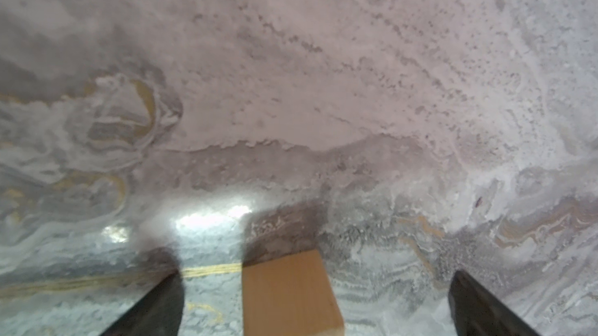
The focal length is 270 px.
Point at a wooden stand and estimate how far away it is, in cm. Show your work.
Position in the image: (294, 325)
Opposite edges: (243, 317), (340, 313)
Apparent size = √((340 - 243)² + (317 - 313)²) = 97 px
Physical size ≈ 3.0 cm
Depth = focal length · physical size / apparent size = 270 · 3.0 / 97 = 8.4 cm
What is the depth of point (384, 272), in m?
0.123
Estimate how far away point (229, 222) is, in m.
0.093
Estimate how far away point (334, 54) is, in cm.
8.4
